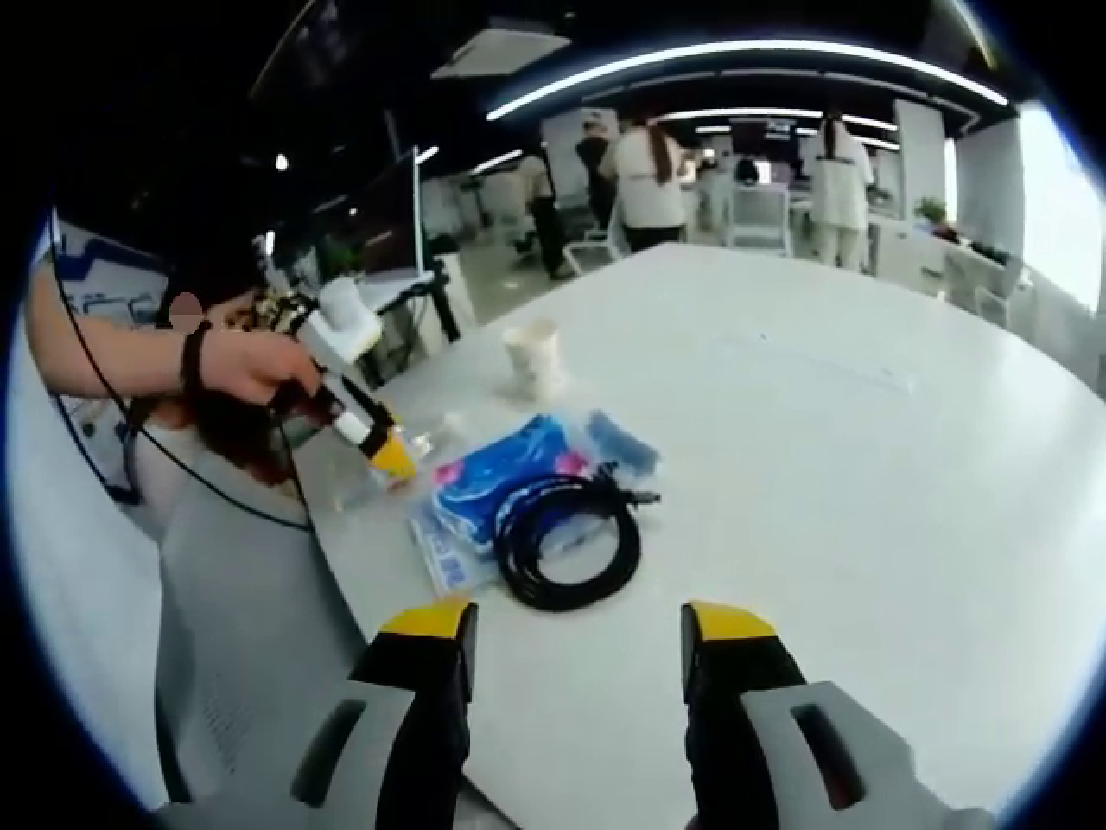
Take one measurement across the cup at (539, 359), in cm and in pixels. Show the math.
Real span ≈ 5.6 cm
Opposite edges: (512, 367), (558, 354)
Apparent span = √((558 - 512)² + (367 - 354)²) = 48 px
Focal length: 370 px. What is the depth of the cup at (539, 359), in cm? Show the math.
Depth = focal length · real span / apparent span = 370 · 5.6 / 48 = 43.2 cm
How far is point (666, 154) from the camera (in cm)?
159.9
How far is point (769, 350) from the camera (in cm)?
44.5
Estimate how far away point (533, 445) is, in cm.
31.4
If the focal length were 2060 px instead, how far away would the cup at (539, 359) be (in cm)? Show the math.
Depth = focal length · real span / apparent span = 2060 · 5.6 / 48 = 240.3 cm
